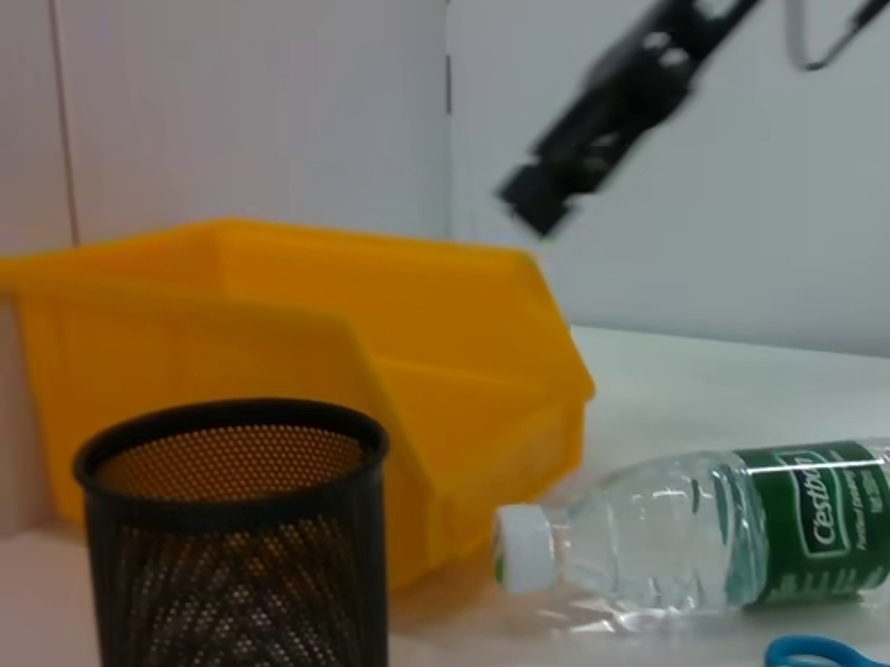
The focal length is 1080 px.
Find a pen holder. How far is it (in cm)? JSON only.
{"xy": [234, 580], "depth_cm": 27.8}
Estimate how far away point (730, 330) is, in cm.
82.7
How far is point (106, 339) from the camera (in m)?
0.435
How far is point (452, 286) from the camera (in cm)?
50.5
